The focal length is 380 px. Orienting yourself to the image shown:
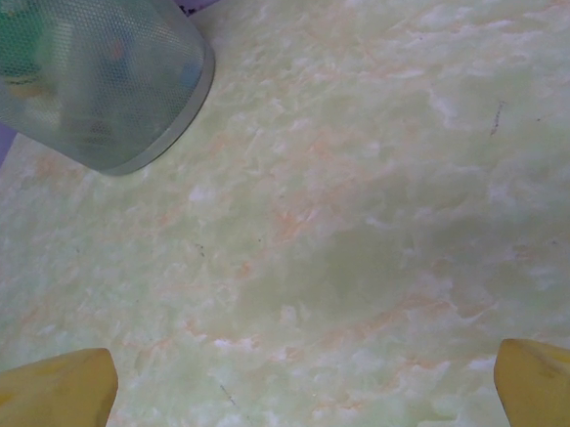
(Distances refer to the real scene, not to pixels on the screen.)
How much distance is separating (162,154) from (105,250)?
0.394ft

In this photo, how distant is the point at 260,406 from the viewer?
0.250m

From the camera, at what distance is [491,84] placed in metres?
0.261

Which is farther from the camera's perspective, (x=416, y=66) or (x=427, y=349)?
(x=416, y=66)

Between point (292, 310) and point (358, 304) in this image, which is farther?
point (292, 310)

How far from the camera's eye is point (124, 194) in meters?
0.433

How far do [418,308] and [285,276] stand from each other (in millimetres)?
98

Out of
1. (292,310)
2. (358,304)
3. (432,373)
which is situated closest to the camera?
(432,373)

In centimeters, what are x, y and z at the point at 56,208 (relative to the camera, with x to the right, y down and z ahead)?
(-29.8, -0.6, 50.1)

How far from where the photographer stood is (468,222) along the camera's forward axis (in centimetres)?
23.1

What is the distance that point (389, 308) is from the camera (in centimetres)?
23.4

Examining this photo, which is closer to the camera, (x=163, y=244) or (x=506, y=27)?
(x=506, y=27)

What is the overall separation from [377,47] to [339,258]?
19.4 centimetres

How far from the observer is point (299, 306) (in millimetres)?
266

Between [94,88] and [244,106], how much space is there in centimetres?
13.8

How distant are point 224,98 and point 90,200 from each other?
0.209 m

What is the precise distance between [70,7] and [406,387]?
363mm

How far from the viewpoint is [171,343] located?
310 mm

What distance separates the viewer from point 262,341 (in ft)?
0.882

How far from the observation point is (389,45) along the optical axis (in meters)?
0.325

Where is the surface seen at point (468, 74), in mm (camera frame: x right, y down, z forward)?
(135, -102, 273)

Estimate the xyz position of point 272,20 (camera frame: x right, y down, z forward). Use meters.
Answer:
(-0.014, -0.220, 0.432)

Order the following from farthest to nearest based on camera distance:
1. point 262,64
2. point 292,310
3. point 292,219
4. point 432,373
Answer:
point 262,64 > point 292,219 > point 292,310 > point 432,373
